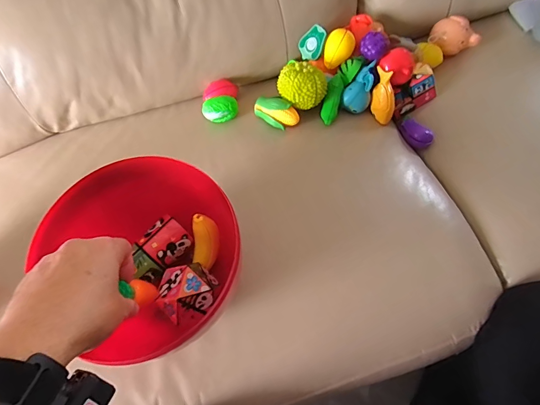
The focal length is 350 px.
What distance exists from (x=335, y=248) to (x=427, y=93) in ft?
1.073

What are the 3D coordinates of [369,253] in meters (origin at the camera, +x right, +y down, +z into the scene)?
(0.146, 0.074, 0.519)

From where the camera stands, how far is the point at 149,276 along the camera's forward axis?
1.412 feet

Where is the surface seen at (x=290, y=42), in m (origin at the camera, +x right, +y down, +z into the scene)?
(0.037, -0.278, 0.613)

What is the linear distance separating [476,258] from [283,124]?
352 mm

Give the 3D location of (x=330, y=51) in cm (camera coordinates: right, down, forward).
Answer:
(10.1, -25.1, 58.9)

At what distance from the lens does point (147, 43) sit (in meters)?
0.559

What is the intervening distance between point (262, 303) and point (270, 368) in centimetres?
8.0

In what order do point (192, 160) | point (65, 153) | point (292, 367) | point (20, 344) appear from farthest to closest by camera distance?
point (65, 153)
point (192, 160)
point (292, 367)
point (20, 344)

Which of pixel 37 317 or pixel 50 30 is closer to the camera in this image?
pixel 37 317

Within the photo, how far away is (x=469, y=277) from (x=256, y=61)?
0.483 m

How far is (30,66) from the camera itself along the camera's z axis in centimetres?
54.6

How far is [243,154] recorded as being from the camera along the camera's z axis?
0.574 metres

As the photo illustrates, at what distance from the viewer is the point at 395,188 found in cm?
54.8

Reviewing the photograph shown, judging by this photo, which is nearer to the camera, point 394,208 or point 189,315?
point 189,315

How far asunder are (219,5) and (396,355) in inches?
22.80

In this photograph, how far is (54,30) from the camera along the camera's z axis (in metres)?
0.527

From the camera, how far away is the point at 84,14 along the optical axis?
0.530 m

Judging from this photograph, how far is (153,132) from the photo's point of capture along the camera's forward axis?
624 mm

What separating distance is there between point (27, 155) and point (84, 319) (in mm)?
547

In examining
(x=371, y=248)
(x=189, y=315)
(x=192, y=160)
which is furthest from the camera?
(x=192, y=160)

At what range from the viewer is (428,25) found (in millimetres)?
659

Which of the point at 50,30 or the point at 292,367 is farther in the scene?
the point at 50,30
